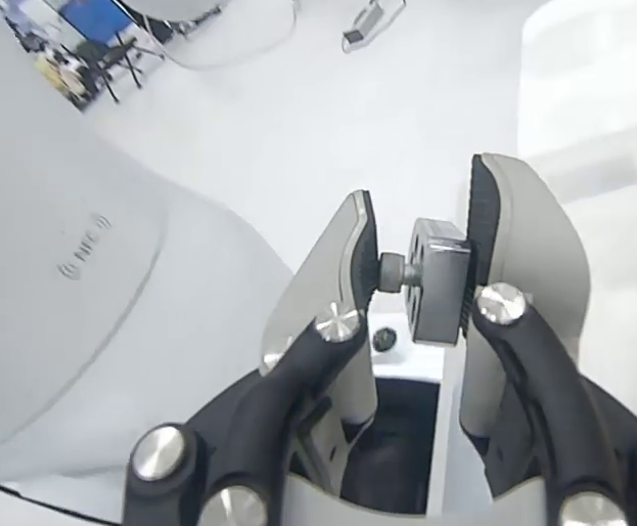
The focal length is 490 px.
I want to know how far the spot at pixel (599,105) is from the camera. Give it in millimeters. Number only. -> 403
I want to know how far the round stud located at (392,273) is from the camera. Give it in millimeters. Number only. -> 121
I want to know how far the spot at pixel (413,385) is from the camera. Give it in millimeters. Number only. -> 834
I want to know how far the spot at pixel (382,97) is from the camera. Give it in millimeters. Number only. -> 1980
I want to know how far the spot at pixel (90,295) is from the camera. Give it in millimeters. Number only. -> 284
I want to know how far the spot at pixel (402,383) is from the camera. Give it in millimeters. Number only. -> 849
